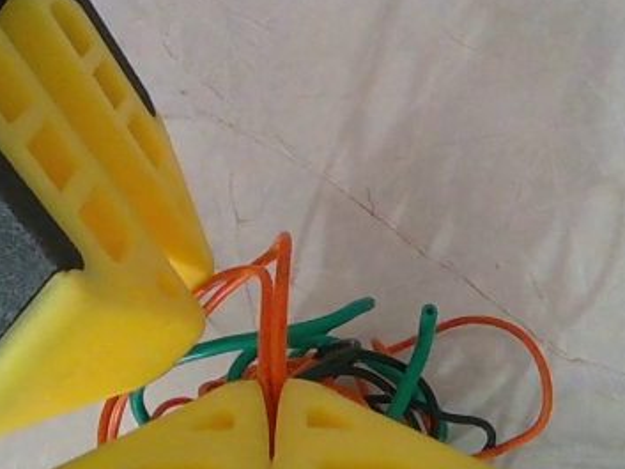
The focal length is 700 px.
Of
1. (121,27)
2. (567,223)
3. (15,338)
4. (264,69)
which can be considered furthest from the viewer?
(121,27)

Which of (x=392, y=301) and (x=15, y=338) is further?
(x=392, y=301)

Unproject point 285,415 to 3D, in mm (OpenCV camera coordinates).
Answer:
(-3, 21, 83)

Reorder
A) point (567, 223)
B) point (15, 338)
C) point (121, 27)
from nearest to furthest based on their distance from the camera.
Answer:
point (15, 338) < point (567, 223) < point (121, 27)

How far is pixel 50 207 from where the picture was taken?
0.082m

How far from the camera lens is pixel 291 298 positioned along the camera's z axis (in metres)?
0.190

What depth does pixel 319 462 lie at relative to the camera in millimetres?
73

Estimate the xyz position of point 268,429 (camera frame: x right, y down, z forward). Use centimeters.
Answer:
(-0.5, 2.1, 8.0)

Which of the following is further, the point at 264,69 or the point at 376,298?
the point at 264,69

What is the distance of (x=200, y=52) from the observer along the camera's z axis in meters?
0.221

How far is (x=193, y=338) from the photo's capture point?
0.107 metres

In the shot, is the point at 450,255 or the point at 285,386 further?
the point at 450,255

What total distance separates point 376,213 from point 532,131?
45 millimetres

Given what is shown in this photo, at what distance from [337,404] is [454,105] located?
4.82 inches

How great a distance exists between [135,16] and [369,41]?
3.45 inches

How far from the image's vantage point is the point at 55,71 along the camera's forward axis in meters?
0.108

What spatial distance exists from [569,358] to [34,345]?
125 mm

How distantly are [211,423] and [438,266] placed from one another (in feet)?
0.355

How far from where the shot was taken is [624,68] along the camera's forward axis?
0.177 m

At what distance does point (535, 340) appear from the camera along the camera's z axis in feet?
0.554

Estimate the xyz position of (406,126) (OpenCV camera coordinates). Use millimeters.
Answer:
(26, -30, 192)

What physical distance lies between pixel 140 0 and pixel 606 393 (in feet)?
0.612

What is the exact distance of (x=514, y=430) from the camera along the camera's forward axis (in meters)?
0.166
